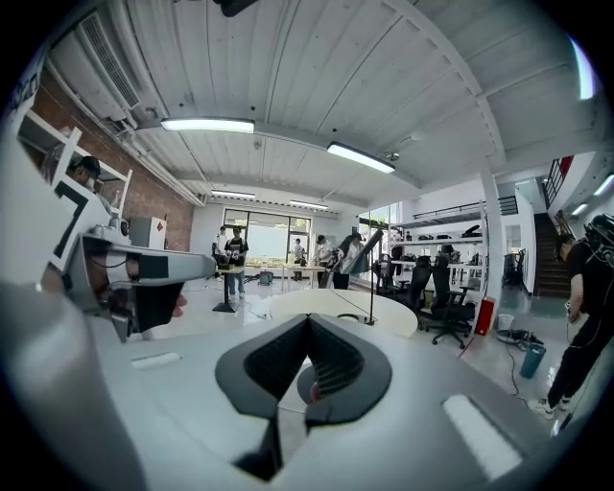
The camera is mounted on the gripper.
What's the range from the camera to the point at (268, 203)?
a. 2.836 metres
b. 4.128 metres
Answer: b
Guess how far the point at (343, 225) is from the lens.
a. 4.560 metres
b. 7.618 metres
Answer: a
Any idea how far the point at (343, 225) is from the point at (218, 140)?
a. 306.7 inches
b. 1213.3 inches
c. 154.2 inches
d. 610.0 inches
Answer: c
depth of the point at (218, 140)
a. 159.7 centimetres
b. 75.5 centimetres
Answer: a
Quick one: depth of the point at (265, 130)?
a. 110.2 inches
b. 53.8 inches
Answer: b
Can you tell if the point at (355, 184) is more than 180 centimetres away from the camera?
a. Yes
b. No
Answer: a
